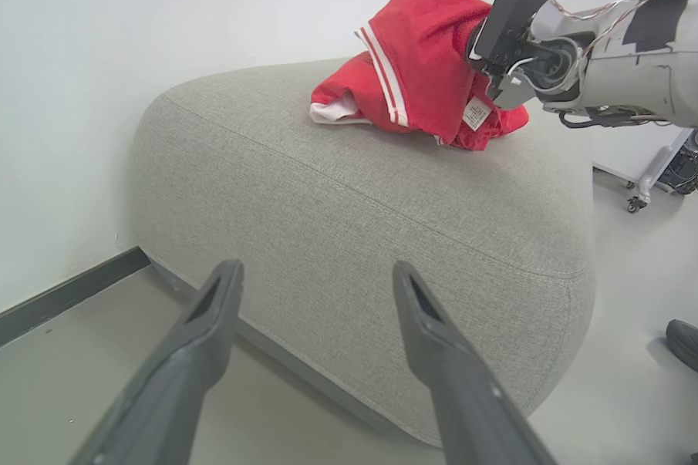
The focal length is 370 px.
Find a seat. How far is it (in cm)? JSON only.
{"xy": [358, 196], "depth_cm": 35.5}
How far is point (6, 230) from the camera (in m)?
0.426
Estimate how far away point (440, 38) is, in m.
0.334
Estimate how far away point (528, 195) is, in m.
0.381
